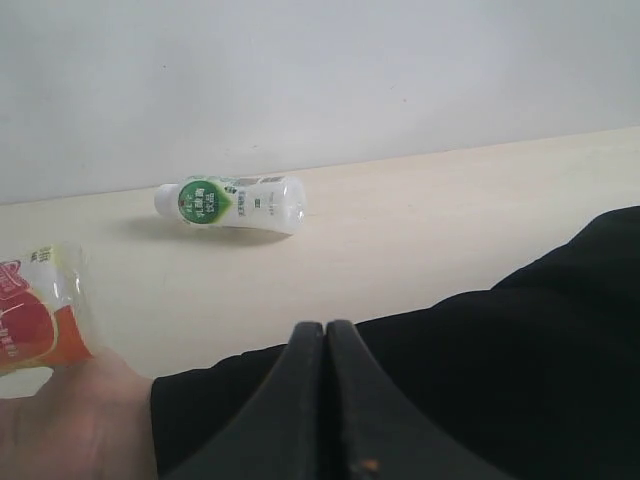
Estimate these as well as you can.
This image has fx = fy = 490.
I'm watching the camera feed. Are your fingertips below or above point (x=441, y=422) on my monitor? Above
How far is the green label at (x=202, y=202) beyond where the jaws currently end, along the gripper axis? About 391 mm
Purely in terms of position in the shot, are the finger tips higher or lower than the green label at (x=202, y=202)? Lower
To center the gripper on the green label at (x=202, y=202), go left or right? Left
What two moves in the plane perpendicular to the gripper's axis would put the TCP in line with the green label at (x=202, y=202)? Left 119 mm and down 88 mm
